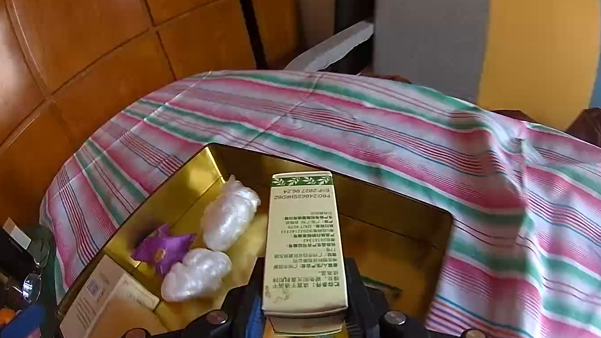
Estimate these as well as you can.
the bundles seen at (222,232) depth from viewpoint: 24 cm
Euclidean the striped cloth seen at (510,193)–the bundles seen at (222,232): 28 cm
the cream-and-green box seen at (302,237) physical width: 3 cm
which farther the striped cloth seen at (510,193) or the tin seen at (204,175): The tin
